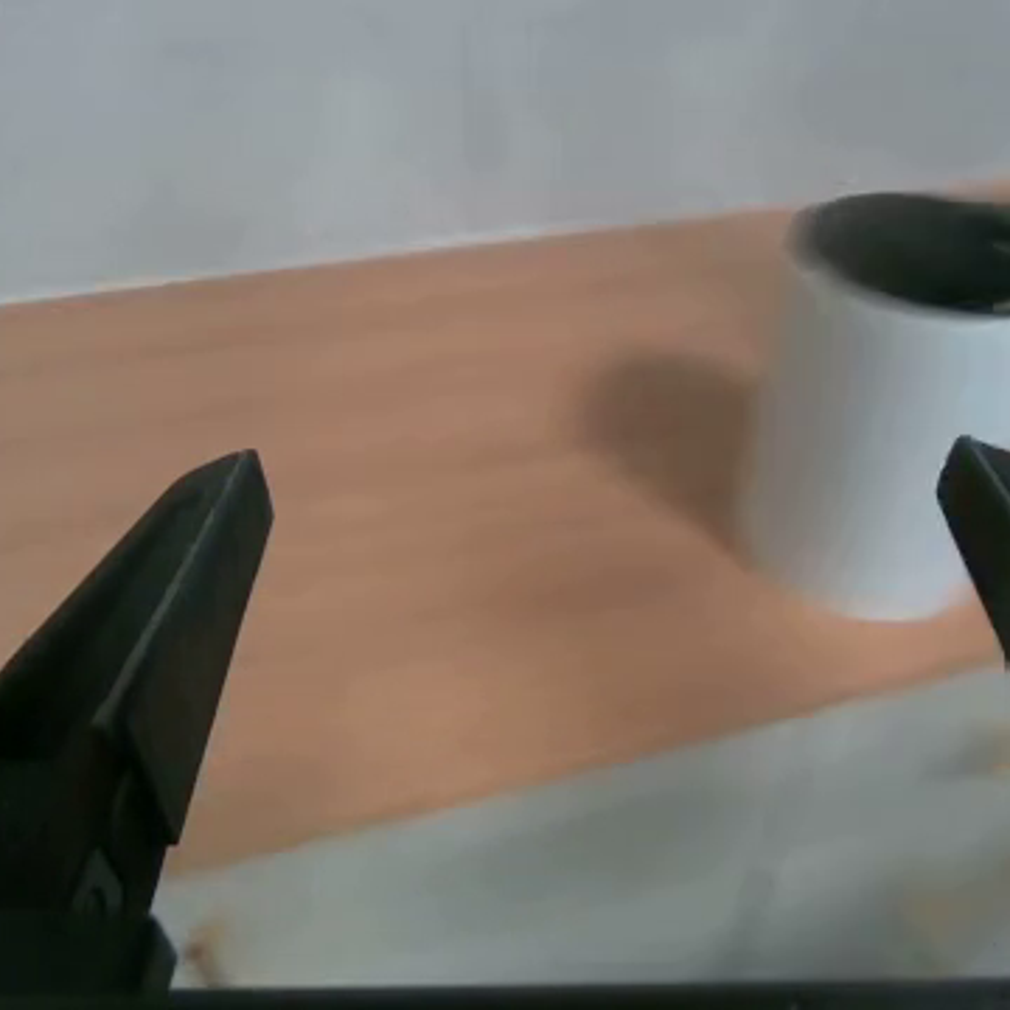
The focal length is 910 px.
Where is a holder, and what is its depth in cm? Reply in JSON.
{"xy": [899, 394], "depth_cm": 43.6}
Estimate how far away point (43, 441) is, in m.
0.639
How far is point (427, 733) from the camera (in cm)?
46.4
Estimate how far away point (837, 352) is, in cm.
44.9
